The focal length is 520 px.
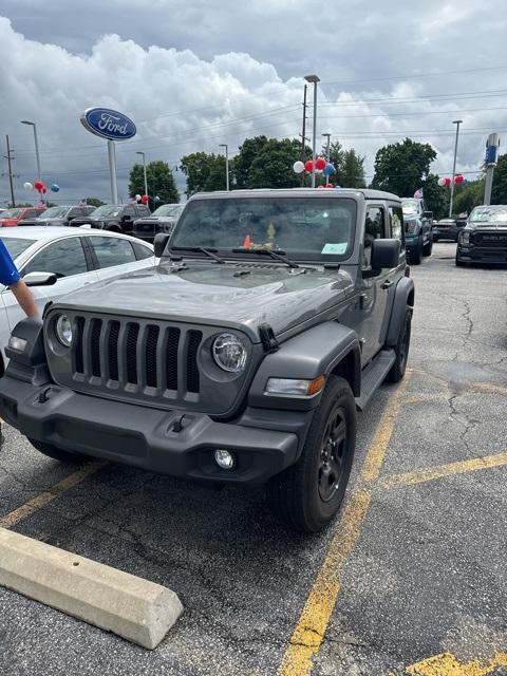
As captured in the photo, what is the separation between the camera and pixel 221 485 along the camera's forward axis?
2449 millimetres

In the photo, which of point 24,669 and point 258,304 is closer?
point 24,669

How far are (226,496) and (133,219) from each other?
19.1 metres

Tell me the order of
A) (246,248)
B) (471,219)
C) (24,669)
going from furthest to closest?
(471,219) → (246,248) → (24,669)

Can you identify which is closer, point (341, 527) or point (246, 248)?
point (341, 527)

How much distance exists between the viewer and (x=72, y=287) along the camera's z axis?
216 inches

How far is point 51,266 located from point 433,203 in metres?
69.7

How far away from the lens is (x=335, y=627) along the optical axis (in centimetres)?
228

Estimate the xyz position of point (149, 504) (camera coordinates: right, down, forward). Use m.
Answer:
(-0.65, 1.03, 3.25)

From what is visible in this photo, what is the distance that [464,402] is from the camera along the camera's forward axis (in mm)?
5012

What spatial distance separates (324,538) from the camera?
2.92 metres

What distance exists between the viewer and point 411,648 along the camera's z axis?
217 cm

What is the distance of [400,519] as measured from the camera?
3.09 metres

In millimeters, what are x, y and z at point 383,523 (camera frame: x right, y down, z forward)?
(759, 1079, 3049)

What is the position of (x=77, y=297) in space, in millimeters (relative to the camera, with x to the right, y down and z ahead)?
(-988, -228, 2941)

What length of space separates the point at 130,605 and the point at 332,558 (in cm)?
109

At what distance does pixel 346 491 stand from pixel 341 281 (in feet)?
4.51

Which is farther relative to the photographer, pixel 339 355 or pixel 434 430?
pixel 434 430

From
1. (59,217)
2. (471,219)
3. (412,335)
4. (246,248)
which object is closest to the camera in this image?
(246,248)

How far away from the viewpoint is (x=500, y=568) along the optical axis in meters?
2.65

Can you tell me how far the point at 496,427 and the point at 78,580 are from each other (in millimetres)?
3564

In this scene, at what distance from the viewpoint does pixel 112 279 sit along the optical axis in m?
3.54

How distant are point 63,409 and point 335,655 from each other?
5.50ft
